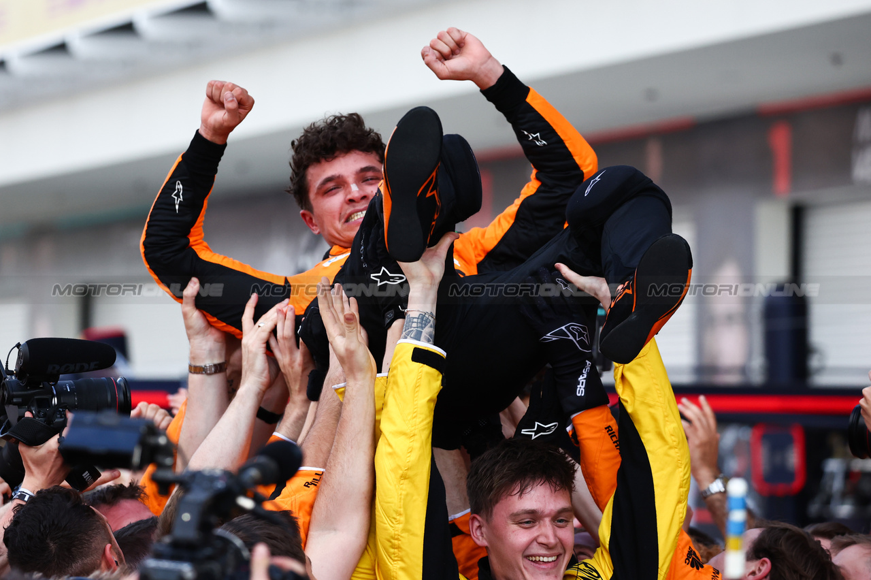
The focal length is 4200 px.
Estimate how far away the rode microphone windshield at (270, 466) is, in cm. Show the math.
Edge pixels: (247, 486), (296, 443)
Actual span ≈ 10.6 cm
Span in the image = √((296 − 247)² + (486 − 443)²) = 65 px
Depth = focal length × actual span ÷ span in the image = 4200 × 10.6 ÷ 65 = 684.9 cm
